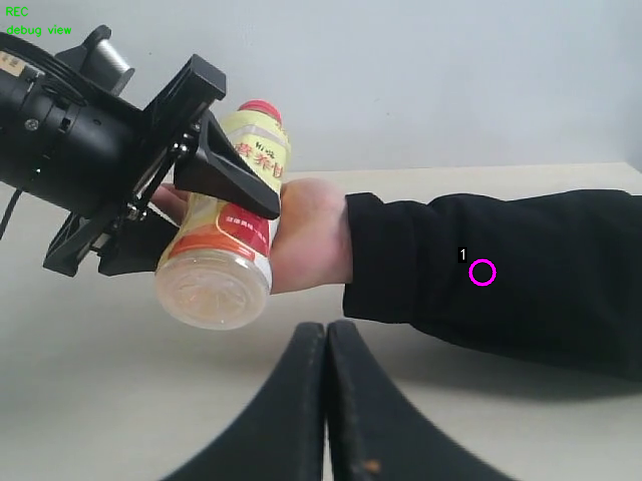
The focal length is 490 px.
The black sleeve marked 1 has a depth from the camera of 12.4 in.
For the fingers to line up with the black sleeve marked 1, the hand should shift 4.1 in right.
